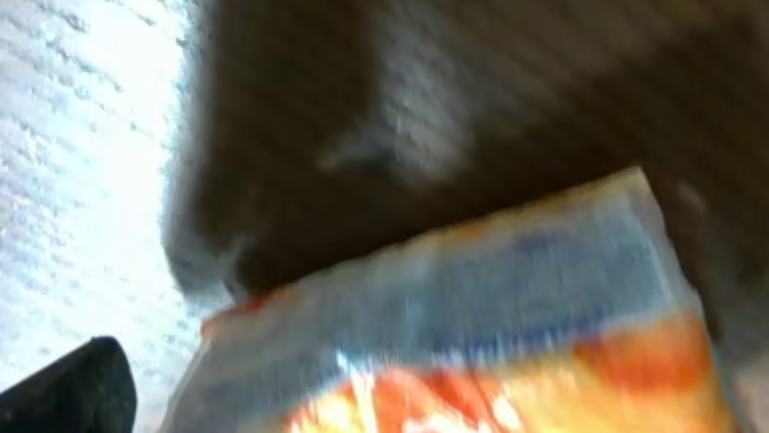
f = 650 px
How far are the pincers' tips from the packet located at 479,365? 2.2 centimetres
